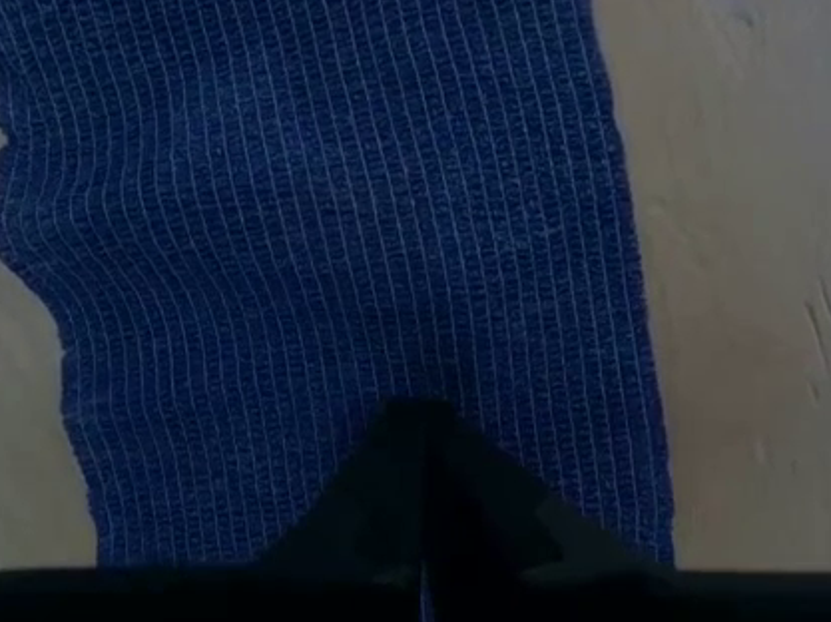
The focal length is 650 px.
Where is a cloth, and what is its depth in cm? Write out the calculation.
Location: (311, 222)
Edge pixels: (4, 261), (635, 254)
Apparent span = sqrt((635 - 4)**2 + (261 - 254)**2) = 631 px
Actual span ~ 10.1 cm
Distance from the camera = focal length * actual span / apparent span = 650 * 10.1 / 631 = 10.4 cm
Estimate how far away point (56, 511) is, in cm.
11.3
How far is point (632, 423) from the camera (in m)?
0.102
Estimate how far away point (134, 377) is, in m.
0.110
